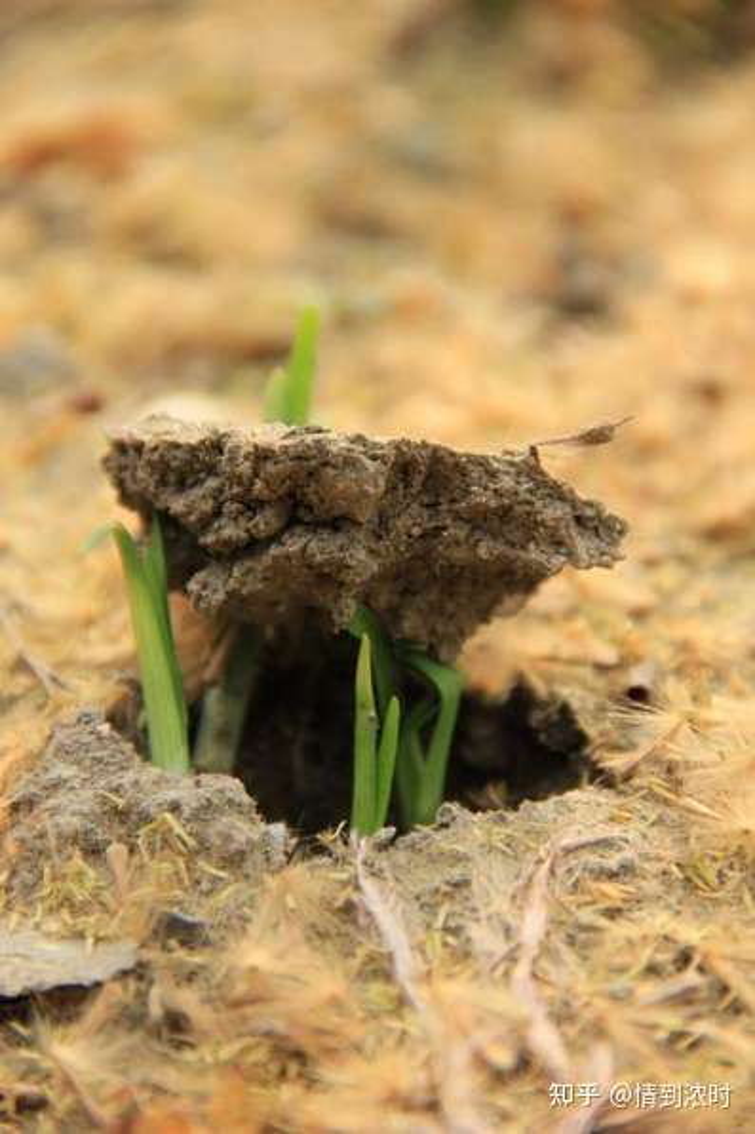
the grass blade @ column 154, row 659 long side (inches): 1.4
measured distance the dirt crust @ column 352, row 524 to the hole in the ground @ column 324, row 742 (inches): 2.1
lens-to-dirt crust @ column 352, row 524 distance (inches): 11.1
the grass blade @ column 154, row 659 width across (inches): 0.2
